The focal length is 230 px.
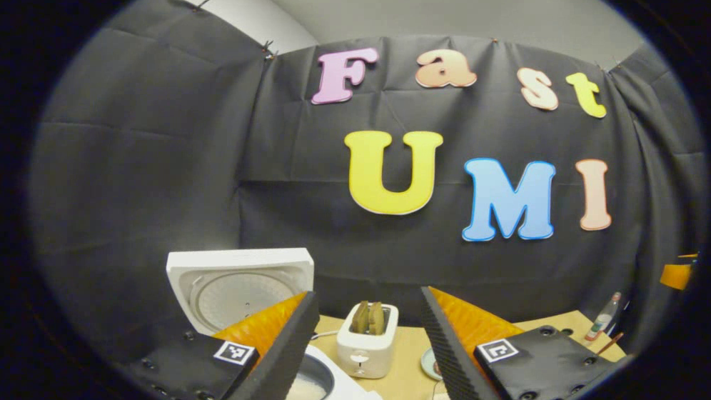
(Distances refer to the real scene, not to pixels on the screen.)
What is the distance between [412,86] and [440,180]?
1.471ft

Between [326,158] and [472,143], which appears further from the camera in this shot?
[326,158]

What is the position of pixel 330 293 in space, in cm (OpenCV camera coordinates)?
(-10.6, 43.2, 85.0)

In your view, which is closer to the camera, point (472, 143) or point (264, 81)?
point (472, 143)

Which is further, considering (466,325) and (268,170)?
(268,170)

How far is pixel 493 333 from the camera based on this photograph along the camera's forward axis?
0.238 feet

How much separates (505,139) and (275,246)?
102.4 cm

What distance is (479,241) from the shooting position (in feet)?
2.269

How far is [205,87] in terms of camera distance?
2.314 feet

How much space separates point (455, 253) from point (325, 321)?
23.05 inches

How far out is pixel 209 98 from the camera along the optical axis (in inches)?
29.03

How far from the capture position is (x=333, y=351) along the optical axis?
0.565 meters

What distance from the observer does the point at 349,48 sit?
899 mm

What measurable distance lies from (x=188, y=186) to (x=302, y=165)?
47.9cm

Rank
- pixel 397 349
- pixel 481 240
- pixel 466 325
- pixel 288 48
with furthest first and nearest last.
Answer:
pixel 288 48 → pixel 481 240 → pixel 397 349 → pixel 466 325

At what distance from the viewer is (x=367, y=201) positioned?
0.808 m

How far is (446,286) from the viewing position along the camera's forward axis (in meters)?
0.726

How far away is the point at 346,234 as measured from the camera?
0.829m

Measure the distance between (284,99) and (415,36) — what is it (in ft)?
2.425

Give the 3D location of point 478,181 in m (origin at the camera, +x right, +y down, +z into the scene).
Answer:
(0.418, -0.069, 0.692)

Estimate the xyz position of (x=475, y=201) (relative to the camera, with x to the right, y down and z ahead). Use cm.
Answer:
(40.5, 0.6, 69.7)

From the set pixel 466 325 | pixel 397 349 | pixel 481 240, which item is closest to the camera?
pixel 466 325

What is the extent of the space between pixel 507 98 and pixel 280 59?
3.813 feet
